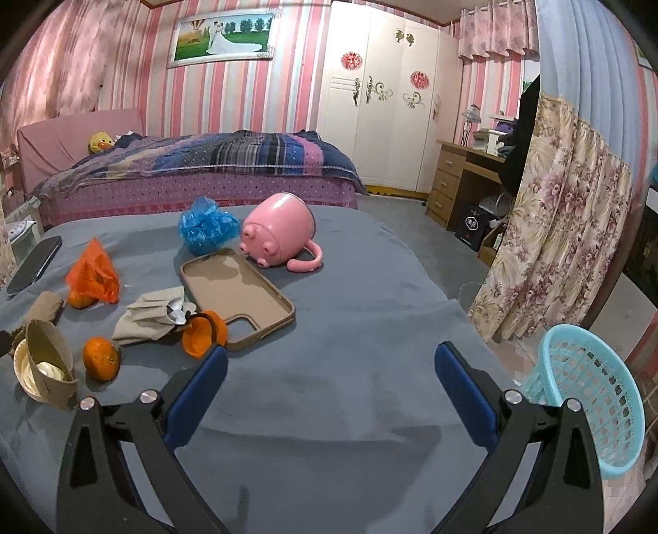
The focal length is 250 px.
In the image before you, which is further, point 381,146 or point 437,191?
point 381,146

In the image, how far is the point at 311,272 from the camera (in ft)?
0.965

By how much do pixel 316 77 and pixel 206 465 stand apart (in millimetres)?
3235

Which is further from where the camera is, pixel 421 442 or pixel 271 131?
pixel 271 131

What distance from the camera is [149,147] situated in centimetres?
155.4

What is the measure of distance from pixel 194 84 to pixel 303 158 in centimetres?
246.9

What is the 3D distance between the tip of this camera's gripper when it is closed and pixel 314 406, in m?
0.064

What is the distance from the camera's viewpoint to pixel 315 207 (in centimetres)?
44.3

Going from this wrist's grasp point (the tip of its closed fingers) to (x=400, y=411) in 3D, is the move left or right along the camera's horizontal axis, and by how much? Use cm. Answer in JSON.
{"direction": "right", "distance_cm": 4.9}

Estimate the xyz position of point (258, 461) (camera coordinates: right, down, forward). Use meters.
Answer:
(-0.043, 0.115, 0.116)

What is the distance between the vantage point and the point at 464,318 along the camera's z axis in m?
0.249

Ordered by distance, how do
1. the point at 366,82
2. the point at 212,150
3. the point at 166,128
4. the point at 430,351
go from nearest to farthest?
the point at 430,351 → the point at 212,150 → the point at 366,82 → the point at 166,128

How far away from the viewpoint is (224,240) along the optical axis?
0.903 ft

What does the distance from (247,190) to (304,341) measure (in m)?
1.027

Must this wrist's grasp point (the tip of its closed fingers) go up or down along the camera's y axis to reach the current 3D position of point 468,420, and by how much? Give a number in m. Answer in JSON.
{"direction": "down", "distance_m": 0.017}

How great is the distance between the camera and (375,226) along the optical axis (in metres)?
0.415

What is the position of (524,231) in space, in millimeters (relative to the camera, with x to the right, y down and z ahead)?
(606, -119, 614)

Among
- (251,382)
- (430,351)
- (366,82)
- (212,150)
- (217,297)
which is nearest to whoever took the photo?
(251,382)

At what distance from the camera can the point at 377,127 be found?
88.93 inches

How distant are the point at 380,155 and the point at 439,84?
1149 mm

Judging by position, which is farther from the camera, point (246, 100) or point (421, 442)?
point (246, 100)

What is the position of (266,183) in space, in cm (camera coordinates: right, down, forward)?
(-28.4, -38.8, 107.1)

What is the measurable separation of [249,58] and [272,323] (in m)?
3.214

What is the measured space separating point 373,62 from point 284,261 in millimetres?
2627

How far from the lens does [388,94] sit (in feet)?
6.795

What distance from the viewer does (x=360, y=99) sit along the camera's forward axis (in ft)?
6.802

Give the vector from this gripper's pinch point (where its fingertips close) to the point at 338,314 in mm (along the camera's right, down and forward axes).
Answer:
(7, 6, 108)
